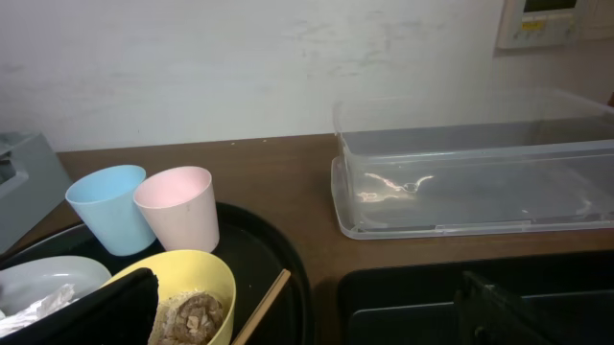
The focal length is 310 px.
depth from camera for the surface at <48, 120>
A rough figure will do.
62 centimetres
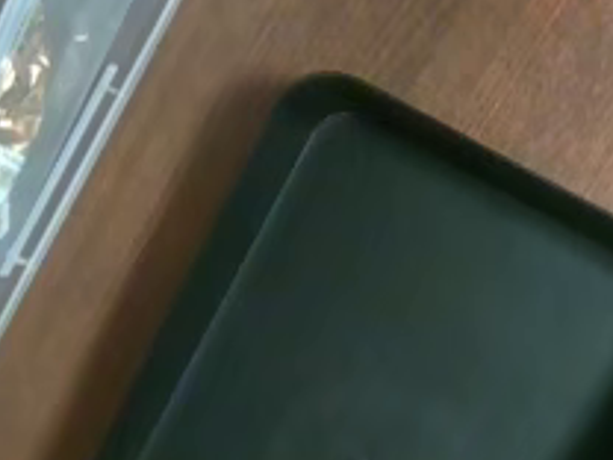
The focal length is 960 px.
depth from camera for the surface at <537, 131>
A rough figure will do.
38 centimetres
